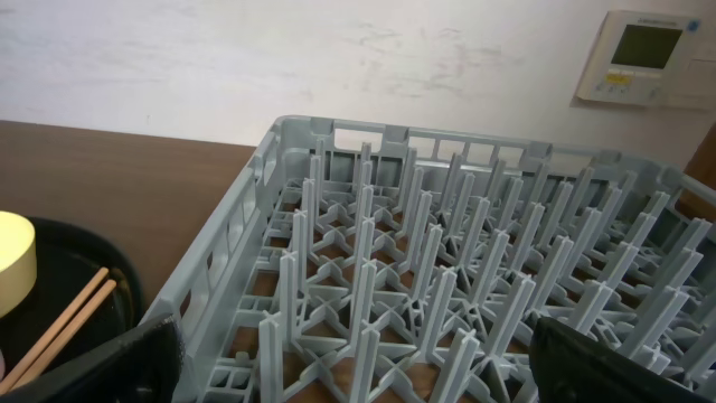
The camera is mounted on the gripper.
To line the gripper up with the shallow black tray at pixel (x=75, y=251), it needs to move 27 cm left.
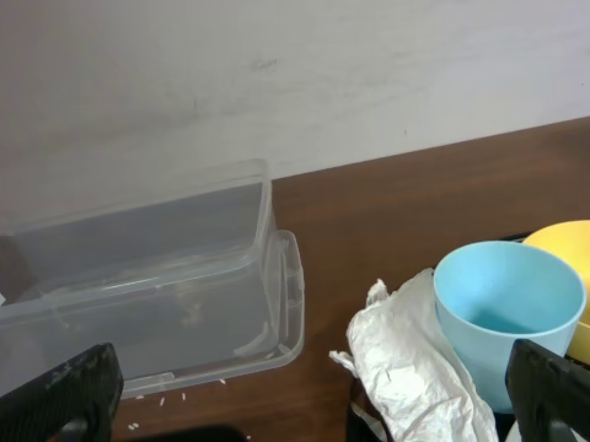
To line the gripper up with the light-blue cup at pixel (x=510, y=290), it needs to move 13 cm right.
